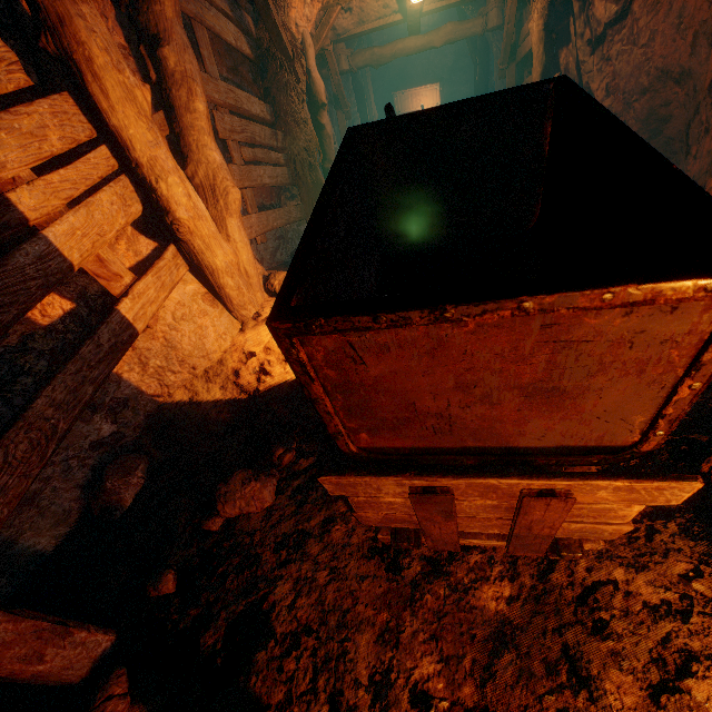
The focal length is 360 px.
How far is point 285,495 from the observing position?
2154 mm

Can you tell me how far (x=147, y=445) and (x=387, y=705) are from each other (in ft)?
7.38

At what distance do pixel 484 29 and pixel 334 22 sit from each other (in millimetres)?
3680

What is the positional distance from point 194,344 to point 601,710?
3130 millimetres

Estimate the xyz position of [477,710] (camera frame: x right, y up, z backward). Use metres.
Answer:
(0.48, -1.40, -1.41)

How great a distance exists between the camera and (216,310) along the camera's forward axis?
10.5 feet

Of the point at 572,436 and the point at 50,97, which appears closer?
the point at 572,436

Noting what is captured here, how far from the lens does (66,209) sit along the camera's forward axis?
210cm

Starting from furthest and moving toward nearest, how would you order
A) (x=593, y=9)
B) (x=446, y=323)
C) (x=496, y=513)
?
(x=593, y=9) → (x=496, y=513) → (x=446, y=323)

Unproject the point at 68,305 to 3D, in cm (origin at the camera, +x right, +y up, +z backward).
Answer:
(-190, 33, -235)

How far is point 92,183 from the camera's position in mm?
2230

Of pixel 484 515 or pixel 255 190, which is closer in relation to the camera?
pixel 484 515

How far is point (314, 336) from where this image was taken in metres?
0.92

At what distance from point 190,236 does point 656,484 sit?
3.06 metres

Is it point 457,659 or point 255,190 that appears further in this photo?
point 255,190

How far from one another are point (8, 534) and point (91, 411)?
2.66ft

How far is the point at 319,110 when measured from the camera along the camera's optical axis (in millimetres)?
7055

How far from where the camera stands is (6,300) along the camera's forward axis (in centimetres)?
170

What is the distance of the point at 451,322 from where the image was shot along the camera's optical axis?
80 cm

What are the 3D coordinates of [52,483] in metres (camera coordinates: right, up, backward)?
(-1.98, -0.83, -2.32)

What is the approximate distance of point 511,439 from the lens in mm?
1174

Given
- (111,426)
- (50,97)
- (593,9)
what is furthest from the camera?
(593,9)

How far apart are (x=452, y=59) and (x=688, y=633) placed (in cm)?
2011
